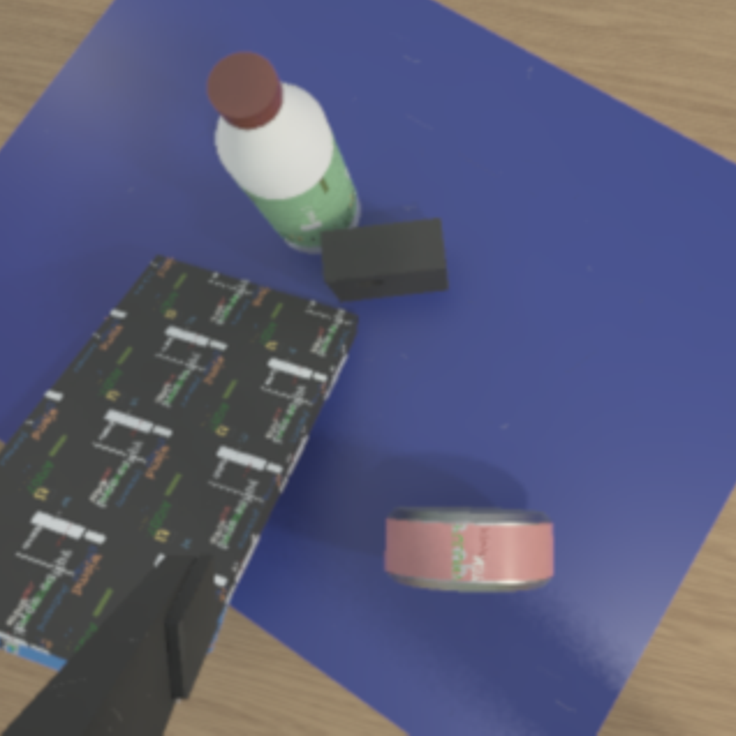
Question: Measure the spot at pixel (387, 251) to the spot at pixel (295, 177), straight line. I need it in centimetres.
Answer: around 7.8cm

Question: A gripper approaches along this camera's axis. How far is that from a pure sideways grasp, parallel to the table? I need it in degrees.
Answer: around 80 deg

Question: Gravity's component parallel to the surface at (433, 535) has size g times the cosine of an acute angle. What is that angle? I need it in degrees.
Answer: around 67 deg

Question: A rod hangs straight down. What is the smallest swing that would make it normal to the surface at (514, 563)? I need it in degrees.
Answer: around 31 deg

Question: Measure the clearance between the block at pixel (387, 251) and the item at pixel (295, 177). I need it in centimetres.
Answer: around 0.6cm

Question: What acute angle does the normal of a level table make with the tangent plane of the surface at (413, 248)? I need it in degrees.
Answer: around 90 deg

